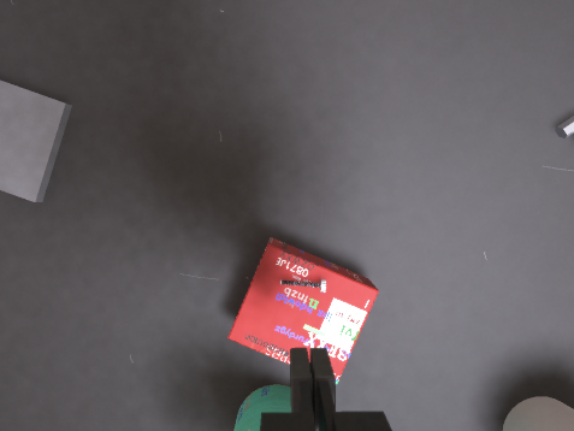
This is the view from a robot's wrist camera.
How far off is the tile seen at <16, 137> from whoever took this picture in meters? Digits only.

0.245

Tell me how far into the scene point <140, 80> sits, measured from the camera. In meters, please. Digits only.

0.249

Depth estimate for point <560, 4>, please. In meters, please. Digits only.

0.244

